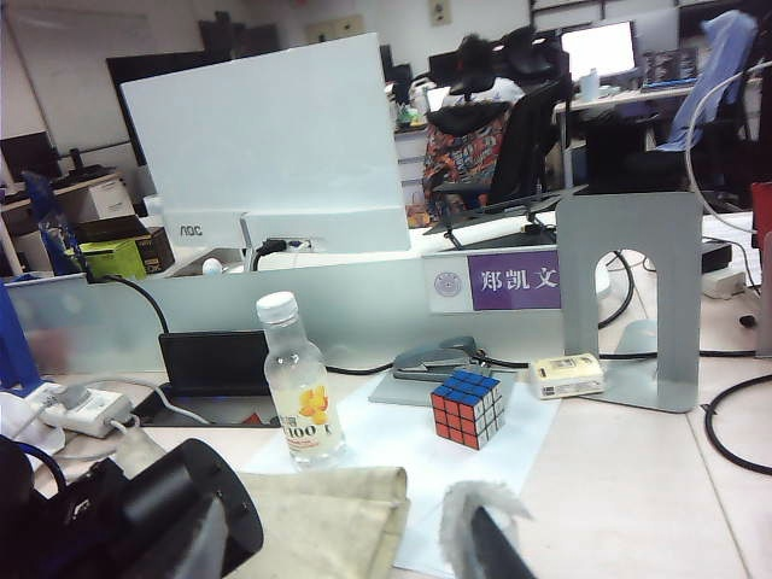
- How wide is the plastic bottle from the gripper's point of view?
- 6.2 centimetres
- Okay, and how long is the plastic bottle?
- 19.5 centimetres
- Which is nearer to us in this shot, the plastic bottle or the stapler?
- the plastic bottle
- Between the stapler at column 434, row 360 and the grey bookend at column 633, row 303, how far is it?
- 35.4 centimetres
- distance from camera to the grey bookend?
- 86.5 centimetres
